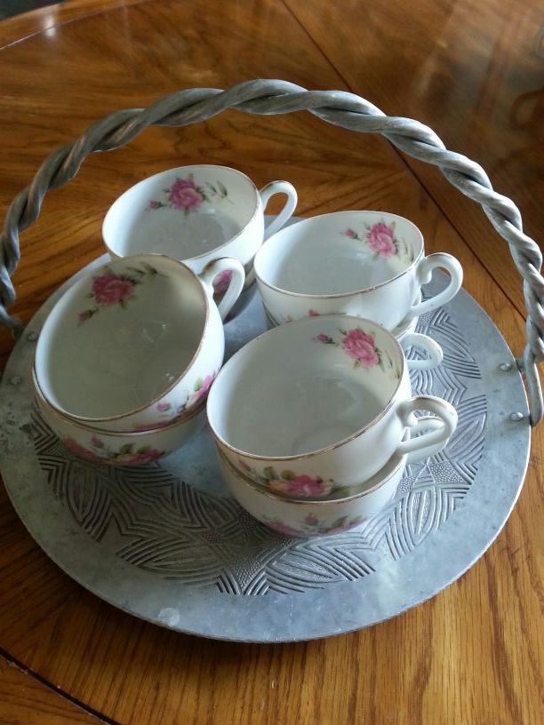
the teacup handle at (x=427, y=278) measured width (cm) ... 2.1
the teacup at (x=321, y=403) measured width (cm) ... 8.1
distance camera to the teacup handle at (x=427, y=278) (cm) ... 50.5
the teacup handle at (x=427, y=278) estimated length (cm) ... 3.8
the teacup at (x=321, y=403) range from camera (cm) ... 51.3
